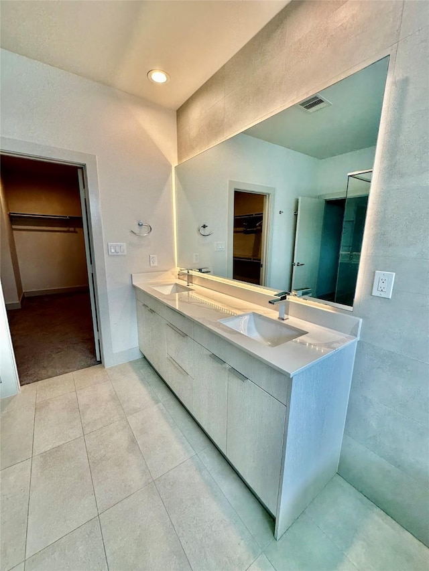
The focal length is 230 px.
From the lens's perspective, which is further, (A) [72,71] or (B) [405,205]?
(A) [72,71]

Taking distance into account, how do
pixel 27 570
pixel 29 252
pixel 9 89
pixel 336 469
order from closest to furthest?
pixel 27 570, pixel 336 469, pixel 9 89, pixel 29 252

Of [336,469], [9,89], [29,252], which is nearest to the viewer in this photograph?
[336,469]

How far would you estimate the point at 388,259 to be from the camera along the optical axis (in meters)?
1.00

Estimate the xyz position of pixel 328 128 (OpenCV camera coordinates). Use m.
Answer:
(0.61, -0.84, 1.22)

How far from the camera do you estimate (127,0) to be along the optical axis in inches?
48.5

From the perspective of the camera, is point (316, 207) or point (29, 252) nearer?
point (316, 207)

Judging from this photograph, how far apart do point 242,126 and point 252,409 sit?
1.76 m

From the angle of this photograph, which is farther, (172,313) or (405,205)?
(172,313)

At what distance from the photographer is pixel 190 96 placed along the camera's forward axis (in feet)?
6.78

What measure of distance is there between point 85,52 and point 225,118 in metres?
1.04

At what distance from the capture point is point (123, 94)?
2004 mm

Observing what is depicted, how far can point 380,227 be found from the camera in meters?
1.01

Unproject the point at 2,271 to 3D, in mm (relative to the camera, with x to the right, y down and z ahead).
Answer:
(-3634, -241, 3918)

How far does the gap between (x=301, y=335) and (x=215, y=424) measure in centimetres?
73

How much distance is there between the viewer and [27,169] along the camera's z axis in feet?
14.1

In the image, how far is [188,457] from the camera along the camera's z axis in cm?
140

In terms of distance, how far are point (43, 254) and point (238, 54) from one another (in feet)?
17.4

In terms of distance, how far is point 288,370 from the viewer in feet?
2.71

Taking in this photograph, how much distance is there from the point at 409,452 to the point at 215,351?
0.97m

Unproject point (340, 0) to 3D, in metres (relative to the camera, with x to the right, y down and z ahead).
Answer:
(0.56, -1.27, 1.01)

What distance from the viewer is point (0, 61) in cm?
156

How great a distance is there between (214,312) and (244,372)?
0.50 m
